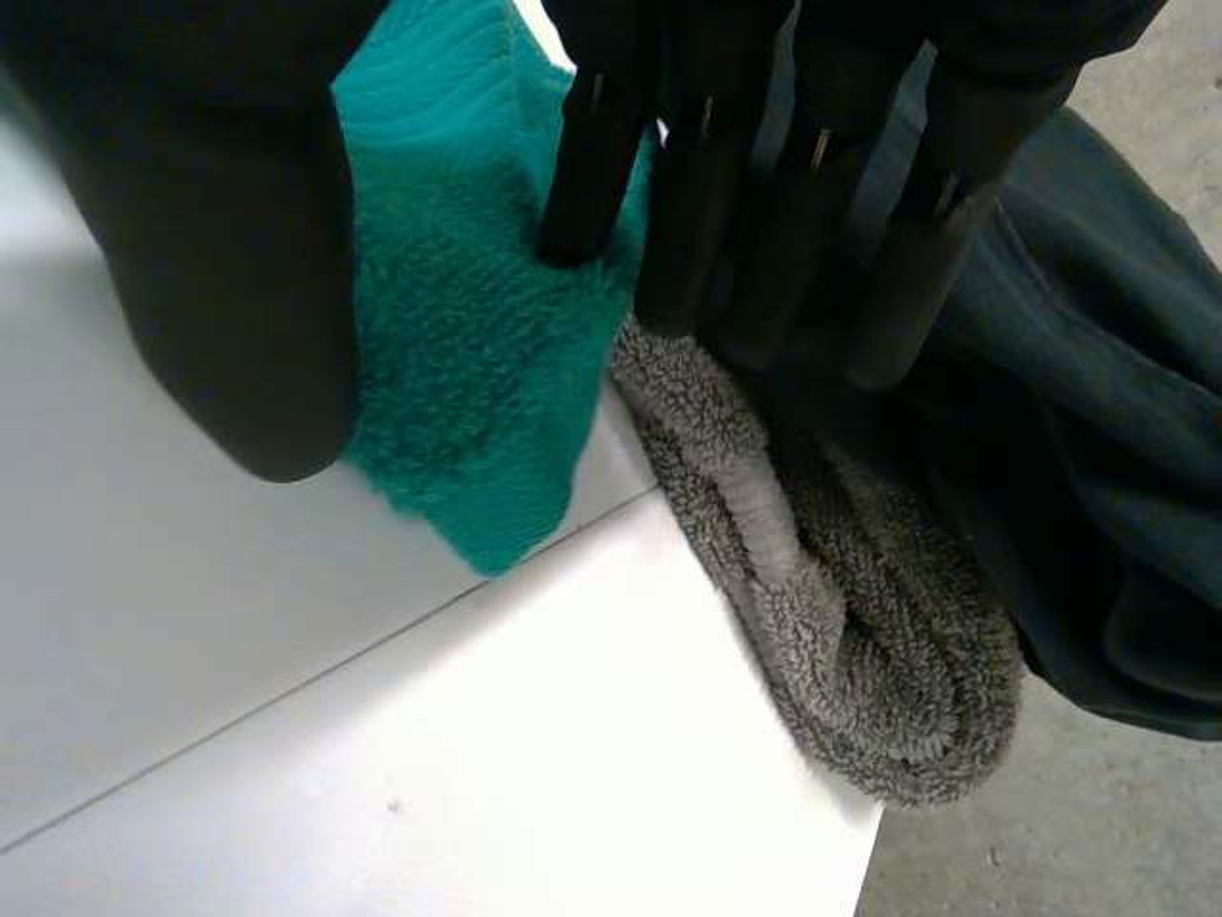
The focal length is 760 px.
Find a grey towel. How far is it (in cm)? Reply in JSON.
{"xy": [881, 635], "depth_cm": 20.1}
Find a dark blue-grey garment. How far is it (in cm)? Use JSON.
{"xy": [1100, 583], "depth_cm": 14.8}
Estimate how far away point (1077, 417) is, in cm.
13.9
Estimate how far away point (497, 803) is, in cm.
12.7
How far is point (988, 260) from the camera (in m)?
0.136
